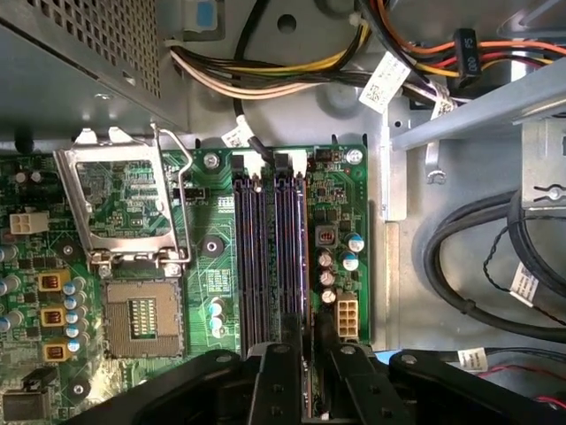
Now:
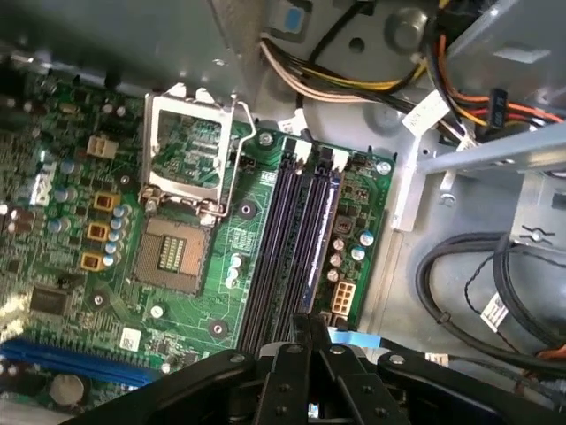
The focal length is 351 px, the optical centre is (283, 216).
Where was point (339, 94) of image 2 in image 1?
[280, 86]
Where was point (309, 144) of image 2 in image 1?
[260, 155]
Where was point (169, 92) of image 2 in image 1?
[77, 142]
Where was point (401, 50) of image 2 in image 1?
[338, 14]
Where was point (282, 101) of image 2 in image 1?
[221, 111]
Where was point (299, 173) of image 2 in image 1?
[258, 190]
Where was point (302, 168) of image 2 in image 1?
[260, 184]
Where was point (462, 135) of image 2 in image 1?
[435, 94]
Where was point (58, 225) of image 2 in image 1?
[7, 322]
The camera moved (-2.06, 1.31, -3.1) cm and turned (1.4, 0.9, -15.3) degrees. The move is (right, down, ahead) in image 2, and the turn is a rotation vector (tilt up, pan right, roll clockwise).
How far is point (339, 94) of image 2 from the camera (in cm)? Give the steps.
Same point in image 1: (280, 86)
Lens distortion: small
With the camera's turn undone = (280, 86) rotated by (-1.4, -0.9, 15.3) degrees = (308, 99)
Disparity in x = 308 - 339 = -31 px
Pixels from centre = 308 - 283 = 25 px
Depth = (focal length × move right - pixels from centre × move ahead) / disparity = (351 × (-2.06) - 25 × (-3.1)) / (-31) = (-723.06 - (-77.5)) / (-31) = -645.56 / (-31) = 20.8 cm
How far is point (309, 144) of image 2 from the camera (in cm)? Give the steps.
Same point in image 1: (260, 155)
Lens distortion: small
With the camera's turn undone = (260, 155) rotated by (-1.4, -0.9, 15.3) degrees = (270, 159)
Disparity in x = 270 - 309 = -39 px
Pixels from centre = 270 - 283 = -13 px
Depth = (focal length × move right - pixels from centre × move ahead) / disparity = (351 × (-2.06) - (-13) × (-3.1)) / (-39) = (-723.06 - 40.3) / (-39) = -763.36 / (-39) = 19.6 cm
